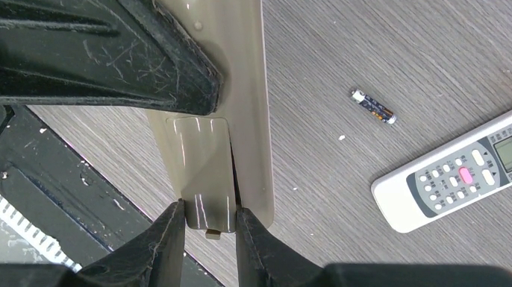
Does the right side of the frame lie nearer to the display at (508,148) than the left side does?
yes
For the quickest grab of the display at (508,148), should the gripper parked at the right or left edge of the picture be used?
right
